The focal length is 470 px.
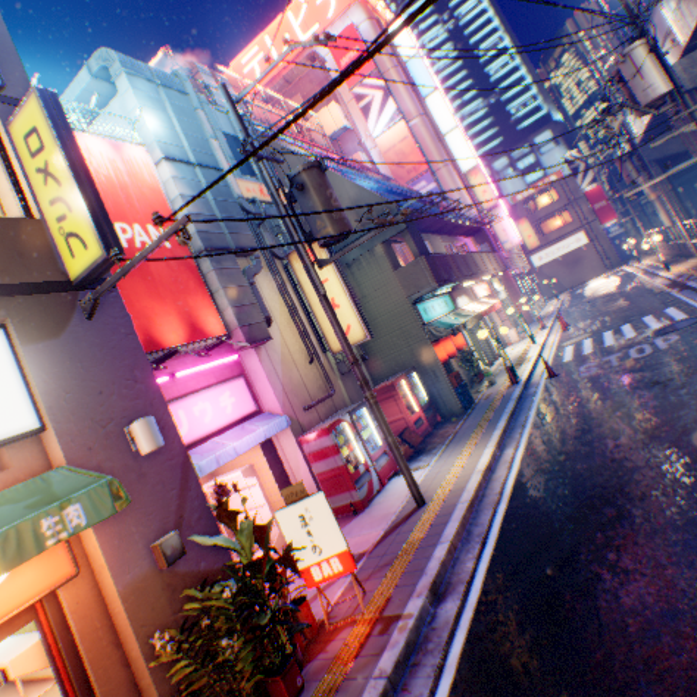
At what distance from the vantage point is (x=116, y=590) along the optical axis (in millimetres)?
5180

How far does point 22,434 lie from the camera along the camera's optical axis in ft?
16.5

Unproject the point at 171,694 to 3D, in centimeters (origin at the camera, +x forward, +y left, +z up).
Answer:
(526, 195, -374)

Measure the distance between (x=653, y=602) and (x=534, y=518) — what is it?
2.69 m

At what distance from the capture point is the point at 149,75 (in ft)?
38.0

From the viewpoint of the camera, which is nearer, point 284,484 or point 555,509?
point 555,509

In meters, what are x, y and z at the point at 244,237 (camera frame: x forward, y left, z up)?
(12.28, 2.81, 3.02)

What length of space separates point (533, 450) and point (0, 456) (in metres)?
9.69

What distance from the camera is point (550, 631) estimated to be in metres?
5.31

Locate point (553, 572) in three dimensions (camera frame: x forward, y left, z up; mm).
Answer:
(6250, -2519, -2753)

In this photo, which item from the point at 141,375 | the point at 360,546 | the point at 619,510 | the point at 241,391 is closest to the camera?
the point at 141,375

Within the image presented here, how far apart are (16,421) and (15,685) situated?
3039mm

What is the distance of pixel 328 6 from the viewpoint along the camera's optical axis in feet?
121

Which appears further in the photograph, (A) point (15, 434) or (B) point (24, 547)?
(A) point (15, 434)

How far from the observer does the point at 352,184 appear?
658 inches

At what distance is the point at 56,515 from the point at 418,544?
5710mm

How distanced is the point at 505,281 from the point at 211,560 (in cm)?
3333

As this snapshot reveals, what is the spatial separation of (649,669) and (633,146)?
99.2 feet

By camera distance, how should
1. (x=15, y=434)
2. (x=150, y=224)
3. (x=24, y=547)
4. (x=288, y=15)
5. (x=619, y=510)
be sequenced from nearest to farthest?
(x=24, y=547) → (x=15, y=434) → (x=619, y=510) → (x=150, y=224) → (x=288, y=15)

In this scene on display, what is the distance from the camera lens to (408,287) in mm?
16626

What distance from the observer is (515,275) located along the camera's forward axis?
41.4 m

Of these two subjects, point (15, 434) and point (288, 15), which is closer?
point (15, 434)

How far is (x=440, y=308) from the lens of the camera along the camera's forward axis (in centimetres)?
1894
